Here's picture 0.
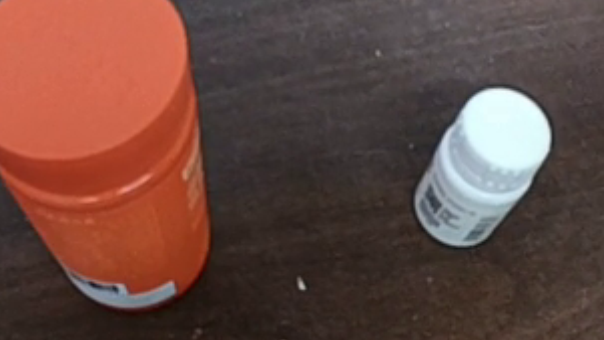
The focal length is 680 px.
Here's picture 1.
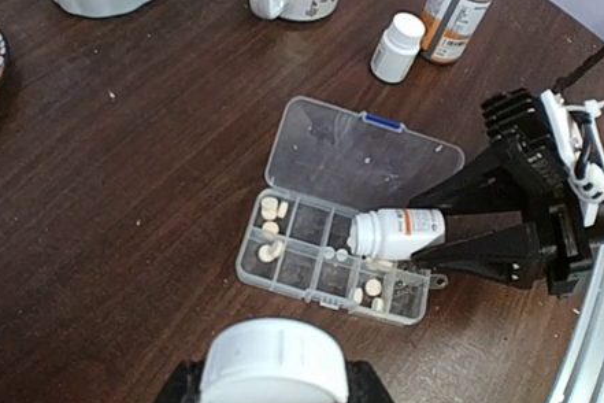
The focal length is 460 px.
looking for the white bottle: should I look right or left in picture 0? Right.
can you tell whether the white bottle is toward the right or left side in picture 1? Right.
